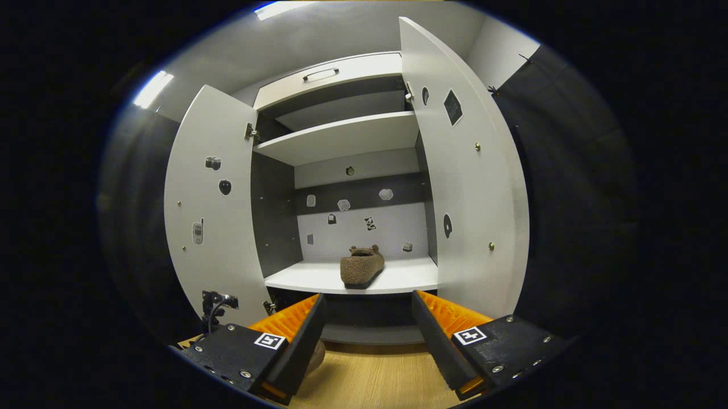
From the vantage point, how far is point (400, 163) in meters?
0.68

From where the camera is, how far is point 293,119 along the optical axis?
0.62 m

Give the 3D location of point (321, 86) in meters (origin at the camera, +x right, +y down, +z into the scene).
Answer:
(-0.138, -0.435, 0.435)

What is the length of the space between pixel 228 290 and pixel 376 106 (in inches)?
32.56

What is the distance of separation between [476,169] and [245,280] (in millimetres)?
548

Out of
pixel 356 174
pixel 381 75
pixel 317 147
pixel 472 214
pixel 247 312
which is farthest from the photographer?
pixel 356 174

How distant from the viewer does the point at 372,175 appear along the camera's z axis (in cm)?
69.7

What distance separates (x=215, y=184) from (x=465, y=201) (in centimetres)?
50.3

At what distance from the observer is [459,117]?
0.513ft

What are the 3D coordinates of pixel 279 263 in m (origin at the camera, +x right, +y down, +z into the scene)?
(-0.302, 0.219, 0.566)

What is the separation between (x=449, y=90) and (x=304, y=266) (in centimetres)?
70.3

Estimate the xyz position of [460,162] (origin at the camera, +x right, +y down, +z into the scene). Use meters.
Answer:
(0.114, -0.063, 0.188)

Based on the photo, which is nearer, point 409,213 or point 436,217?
point 436,217

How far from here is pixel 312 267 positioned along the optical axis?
0.62 m

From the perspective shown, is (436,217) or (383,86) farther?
(383,86)

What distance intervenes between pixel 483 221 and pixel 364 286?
1.139ft

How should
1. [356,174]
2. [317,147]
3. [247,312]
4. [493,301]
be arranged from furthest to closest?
1. [356,174]
2. [317,147]
3. [247,312]
4. [493,301]

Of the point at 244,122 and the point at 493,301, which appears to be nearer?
the point at 493,301

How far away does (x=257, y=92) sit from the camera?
1.579ft

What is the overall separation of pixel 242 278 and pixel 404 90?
816 millimetres

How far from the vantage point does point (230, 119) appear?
0.35 metres

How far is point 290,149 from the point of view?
1.813 ft

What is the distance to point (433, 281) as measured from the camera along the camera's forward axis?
0.39m
